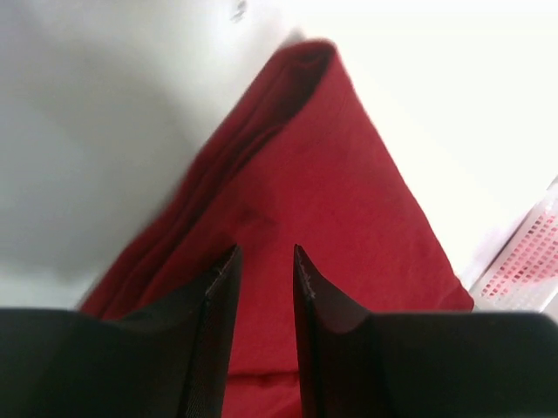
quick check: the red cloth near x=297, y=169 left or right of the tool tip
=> Right
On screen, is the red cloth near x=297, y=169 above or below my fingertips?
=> Above
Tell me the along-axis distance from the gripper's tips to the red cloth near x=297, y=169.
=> 3.0cm
